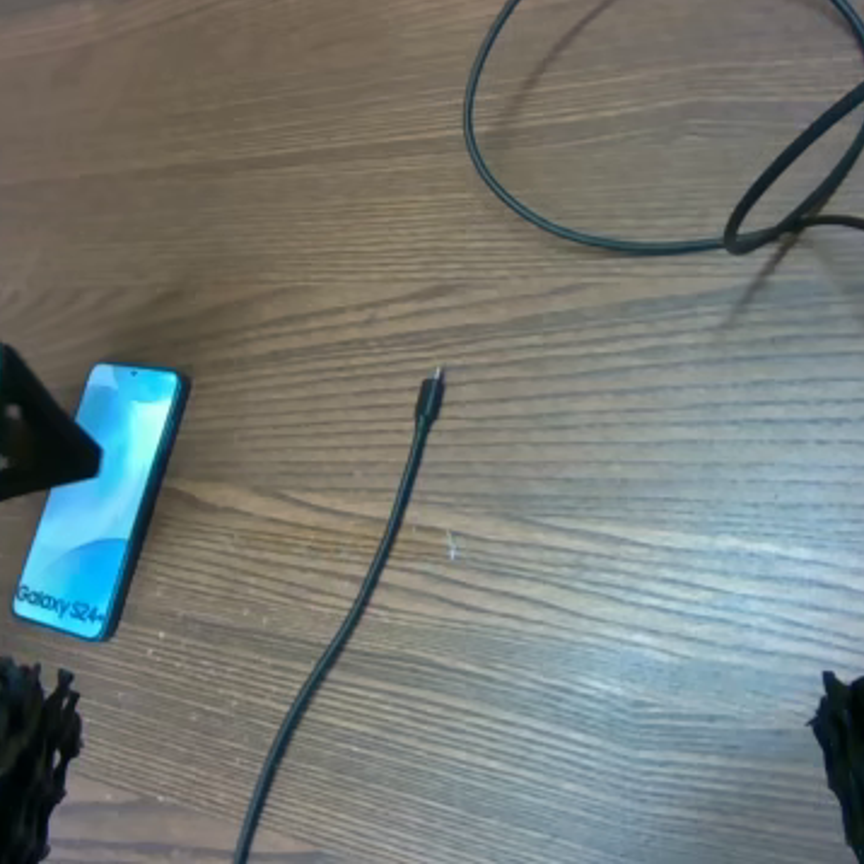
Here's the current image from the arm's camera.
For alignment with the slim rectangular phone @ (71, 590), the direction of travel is left.
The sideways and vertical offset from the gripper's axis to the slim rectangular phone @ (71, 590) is 21.9 cm left and 19.4 cm down.
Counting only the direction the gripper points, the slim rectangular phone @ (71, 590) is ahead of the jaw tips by 28.6 cm.
